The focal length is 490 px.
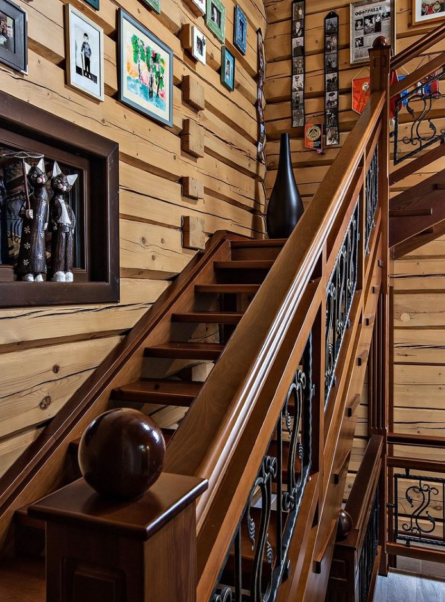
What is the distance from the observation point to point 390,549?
3.36 metres

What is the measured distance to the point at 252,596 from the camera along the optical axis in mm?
975

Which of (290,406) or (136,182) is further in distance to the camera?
(136,182)

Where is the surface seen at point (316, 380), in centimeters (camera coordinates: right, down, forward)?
(27, 23, 143)

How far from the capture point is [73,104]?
6.71 ft

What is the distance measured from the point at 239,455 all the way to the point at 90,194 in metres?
1.66

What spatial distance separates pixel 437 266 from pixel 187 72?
8.06 feet

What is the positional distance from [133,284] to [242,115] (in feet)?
6.80

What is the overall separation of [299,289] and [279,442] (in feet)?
1.14

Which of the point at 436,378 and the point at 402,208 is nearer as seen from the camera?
the point at 402,208

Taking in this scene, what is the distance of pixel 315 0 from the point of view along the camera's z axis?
4.29 meters

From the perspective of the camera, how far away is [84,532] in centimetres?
52

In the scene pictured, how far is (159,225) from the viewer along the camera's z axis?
2686 millimetres

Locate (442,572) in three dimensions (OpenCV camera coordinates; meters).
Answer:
(1.62, 2.00, 3.55)

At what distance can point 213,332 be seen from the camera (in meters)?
3.36

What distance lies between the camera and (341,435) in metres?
1.89

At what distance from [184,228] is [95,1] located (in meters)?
1.17

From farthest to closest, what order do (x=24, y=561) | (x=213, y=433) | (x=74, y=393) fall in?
(x=74, y=393) → (x=24, y=561) → (x=213, y=433)

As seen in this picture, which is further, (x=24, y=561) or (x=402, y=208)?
(x=402, y=208)

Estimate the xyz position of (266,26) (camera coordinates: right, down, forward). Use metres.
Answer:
(0.39, -2.42, 4.45)

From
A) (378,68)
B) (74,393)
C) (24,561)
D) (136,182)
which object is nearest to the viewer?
(24,561)

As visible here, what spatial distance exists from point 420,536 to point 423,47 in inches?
126

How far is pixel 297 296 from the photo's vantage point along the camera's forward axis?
1.12 meters
